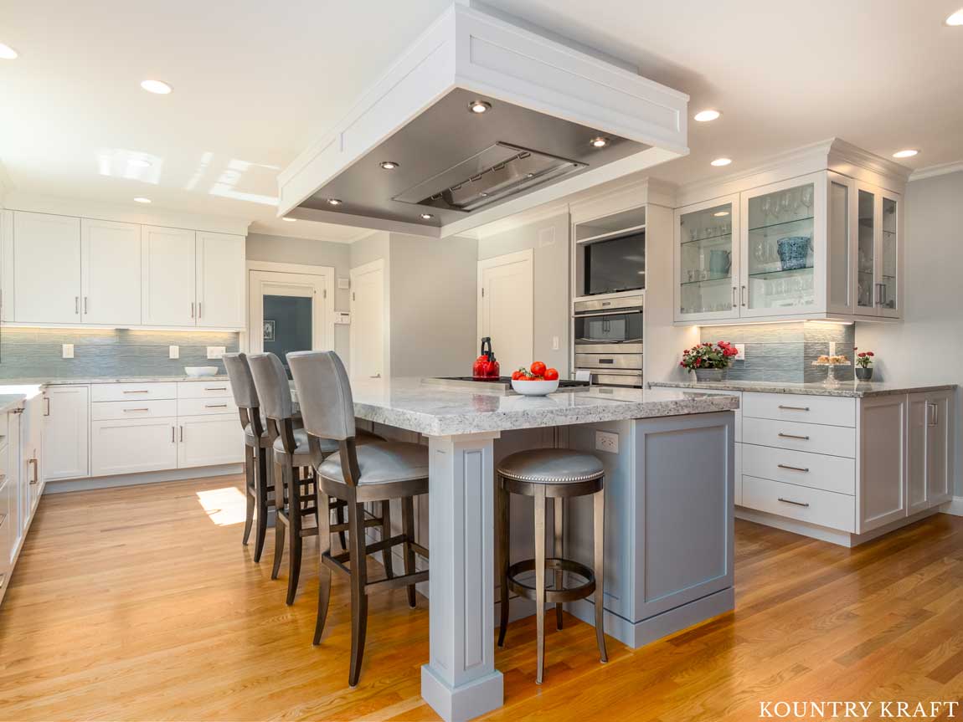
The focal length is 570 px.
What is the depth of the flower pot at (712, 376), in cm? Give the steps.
Opposite edges: (692, 370), (727, 370)
Physical size ≈ 25.7 cm
Size in the image = 727 - 692 = 35 px
Distance = focal length * physical size / size in the image = 570 * 25.7 / 35 = 418.5 cm
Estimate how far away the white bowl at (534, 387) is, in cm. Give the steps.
Opposite edges: (511, 386), (558, 386)
Physical size ≈ 19.1 cm
Size in the image = 558 - 511 = 47 px
Distance = focal length * physical size / size in the image = 570 * 19.1 / 47 = 231.6 cm
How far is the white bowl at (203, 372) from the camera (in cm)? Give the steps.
Opposite edges: (185, 372), (218, 371)
Physical size ≈ 30.6 cm
Size in the image = sqrt((218 - 185)^2 + (372 - 371)^2) = 33 px
Distance = focal length * physical size / size in the image = 570 * 30.6 / 33 = 528.5 cm
